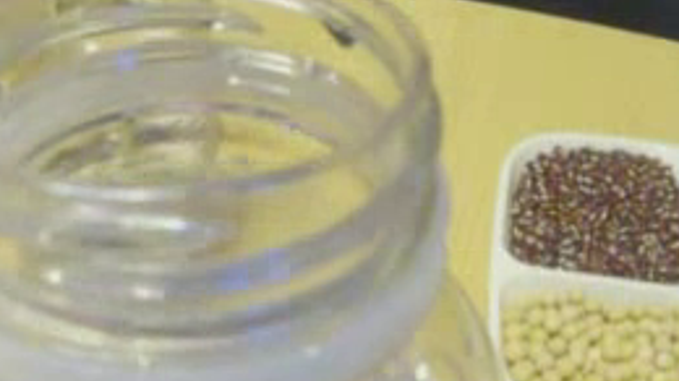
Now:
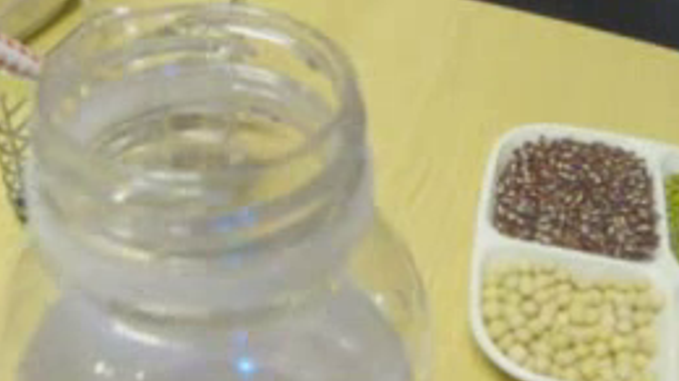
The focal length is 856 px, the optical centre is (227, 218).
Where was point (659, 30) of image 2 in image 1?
[663, 24]
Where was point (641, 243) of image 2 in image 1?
[675, 263]
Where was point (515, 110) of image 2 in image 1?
[525, 120]
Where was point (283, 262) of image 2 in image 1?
moved
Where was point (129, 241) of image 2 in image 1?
moved
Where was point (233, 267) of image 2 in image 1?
moved
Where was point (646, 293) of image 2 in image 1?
out of view
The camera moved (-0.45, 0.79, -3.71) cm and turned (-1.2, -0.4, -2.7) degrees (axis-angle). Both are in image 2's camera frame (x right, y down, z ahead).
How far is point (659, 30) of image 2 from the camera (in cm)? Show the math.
In image 1: (663, 24)
Lens distortion: too large to triangulate
Estimated depth ≈ 54.2 cm
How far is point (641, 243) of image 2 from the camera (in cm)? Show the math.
In image 1: (675, 263)
Lens distortion: too large to triangulate
Estimated depth ≈ 29.4 cm
